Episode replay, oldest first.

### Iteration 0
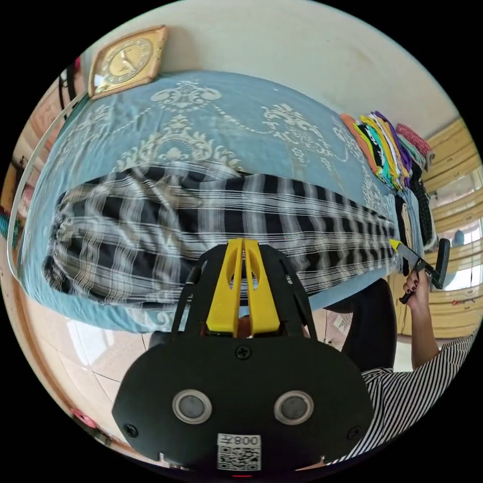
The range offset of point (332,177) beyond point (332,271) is 9.4 cm.
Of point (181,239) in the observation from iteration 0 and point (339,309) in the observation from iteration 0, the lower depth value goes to point (181,239) in the observation from iteration 0.

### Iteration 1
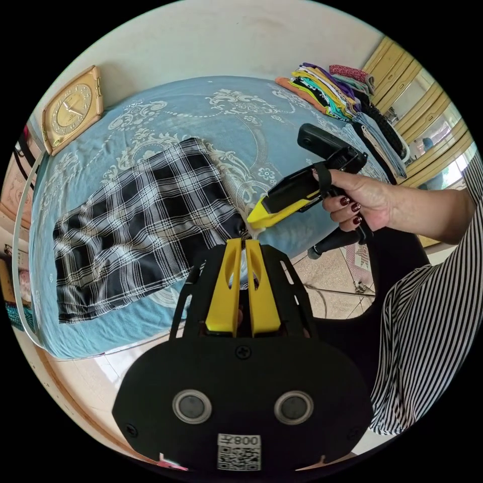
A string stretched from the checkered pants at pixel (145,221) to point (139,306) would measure 17.3 cm.
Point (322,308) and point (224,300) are 126.8 cm apart.
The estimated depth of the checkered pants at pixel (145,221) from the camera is 23.8 cm.
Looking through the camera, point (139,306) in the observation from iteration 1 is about 22.3 cm away.
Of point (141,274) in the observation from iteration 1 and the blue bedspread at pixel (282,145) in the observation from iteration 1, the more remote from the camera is the blue bedspread at pixel (282,145) in the observation from iteration 1.
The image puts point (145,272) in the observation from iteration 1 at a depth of 21.1 cm.
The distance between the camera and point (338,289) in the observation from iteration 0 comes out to 36.2 cm.
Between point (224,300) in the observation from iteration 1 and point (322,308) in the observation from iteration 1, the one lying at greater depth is point (322,308) in the observation from iteration 1.
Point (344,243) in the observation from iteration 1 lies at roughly 71.0 cm from the camera.
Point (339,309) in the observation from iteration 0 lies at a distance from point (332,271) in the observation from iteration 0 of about 48.6 cm.
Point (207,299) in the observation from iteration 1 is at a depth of 7.3 cm.
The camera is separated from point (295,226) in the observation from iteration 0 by 34.3 cm.
